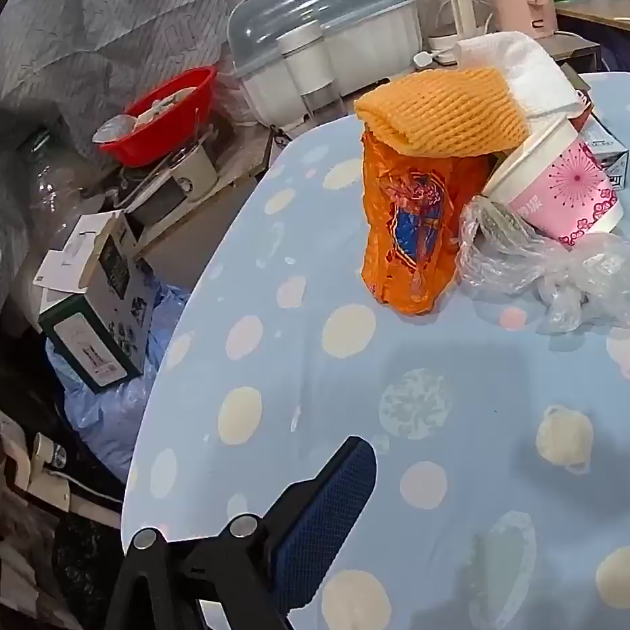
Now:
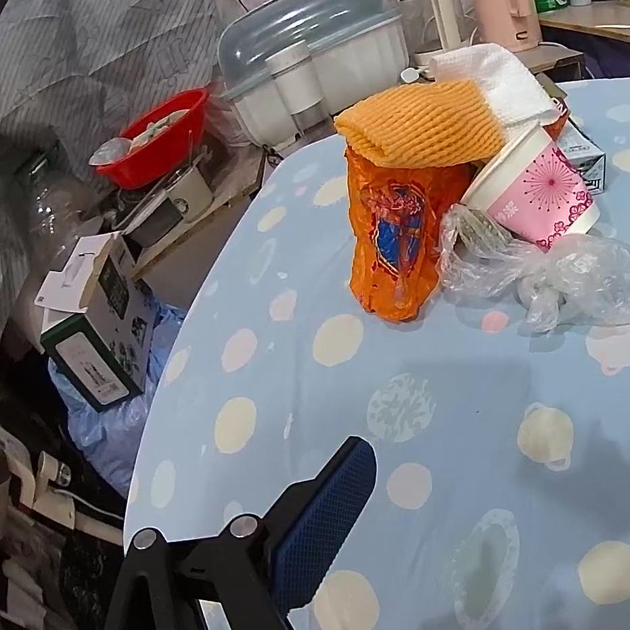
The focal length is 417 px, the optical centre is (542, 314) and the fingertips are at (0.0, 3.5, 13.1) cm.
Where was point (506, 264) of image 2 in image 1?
[528, 260]
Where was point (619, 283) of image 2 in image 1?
out of view
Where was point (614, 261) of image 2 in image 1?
out of view
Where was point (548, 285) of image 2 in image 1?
[570, 284]
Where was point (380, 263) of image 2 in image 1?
[397, 255]
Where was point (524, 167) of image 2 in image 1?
[550, 161]
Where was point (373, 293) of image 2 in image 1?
[387, 284]
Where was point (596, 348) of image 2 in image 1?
[617, 349]
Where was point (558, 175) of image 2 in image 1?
[584, 171]
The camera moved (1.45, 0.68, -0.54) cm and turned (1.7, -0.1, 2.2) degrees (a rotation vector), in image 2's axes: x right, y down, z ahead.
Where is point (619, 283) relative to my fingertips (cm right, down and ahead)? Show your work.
In image 1: out of view, so can't triangulate
Depth ≈ 25.8 cm
Right of the camera = (x − centre x) × depth ÷ focal length = (619 − 542) × 25.8 ÷ 417 = 4.8 cm
Down from the camera = (y − centre y) × depth ÷ focal length = (283 − 314) × 25.8 ÷ 417 = -1.9 cm
From the fingertips = (right, down, depth) − fingertips = (4.8, -1.9, 25.8) − (0.0, 3.5, 13.1) = (4.8, -5.4, 12.7) cm
If I closed now, would that point be between the fingertips? no
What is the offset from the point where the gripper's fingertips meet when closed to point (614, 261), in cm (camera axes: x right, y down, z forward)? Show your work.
In image 1: out of view, so can't triangulate
Depth ≈ 25.3 cm
Right of the camera = (x − centre x) × depth ÷ focal length = (614 − 542) × 25.3 ÷ 417 = 4.4 cm
Down from the camera = (y − centre y) × depth ÷ focal length = (261 − 314) × 25.3 ÷ 417 = -3.2 cm
From the fingertips = (right, down, depth) − fingertips = (4.4, -3.2, 25.3) − (0.0, 3.5, 13.1) = (4.4, -6.7, 12.2) cm
If I closed now, would that point be between the fingertips? no
